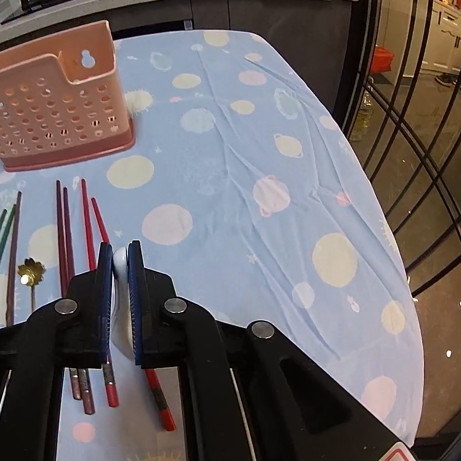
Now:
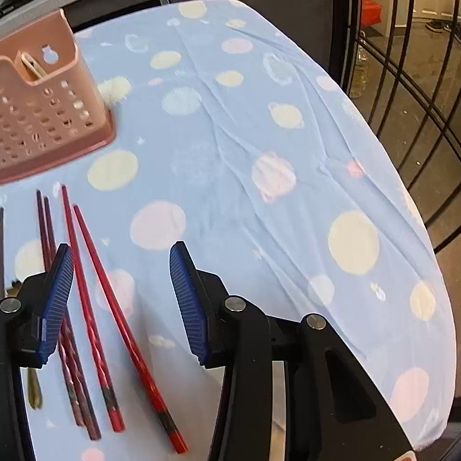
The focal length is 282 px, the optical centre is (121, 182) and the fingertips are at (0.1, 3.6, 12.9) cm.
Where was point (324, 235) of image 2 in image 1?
[309, 250]
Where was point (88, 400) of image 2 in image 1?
[86, 375]
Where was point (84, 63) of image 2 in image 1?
[118, 72]
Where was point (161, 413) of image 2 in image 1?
[155, 390]
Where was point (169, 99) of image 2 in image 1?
[186, 117]
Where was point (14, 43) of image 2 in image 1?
[56, 43]
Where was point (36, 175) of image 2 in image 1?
[57, 167]
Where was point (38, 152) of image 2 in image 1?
[63, 146]
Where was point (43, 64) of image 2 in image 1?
[80, 67]
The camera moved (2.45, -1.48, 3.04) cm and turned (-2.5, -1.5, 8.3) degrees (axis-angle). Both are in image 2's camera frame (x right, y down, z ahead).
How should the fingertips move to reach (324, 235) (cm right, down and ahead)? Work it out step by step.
Same point in image 1: (309, 250)
Lens distortion: too large to triangulate
Depth ≈ 17.6 cm
Right of the camera ≈ 15.9 cm
Down from the camera ≈ 4.2 cm
Offset = (right, down, depth) - fingertips = (15.9, 4.2, 17.6) - (0.1, 3.6, 12.9) = (15.8, 0.6, 4.7) cm
Between the fingers? no
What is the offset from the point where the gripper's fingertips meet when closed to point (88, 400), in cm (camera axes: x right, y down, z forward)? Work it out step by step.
Same point in image 1: (86, 375)
Lens distortion: too large to triangulate
Depth ≈ 16.3 cm
Right of the camera ≈ -2.5 cm
Down from the camera ≈ 16.4 cm
Offset = (right, down, depth) - fingertips = (-2.5, 16.4, 16.3) - (0.1, 3.6, 12.9) = (-2.6, 12.8, 3.4) cm
Between the fingers? no
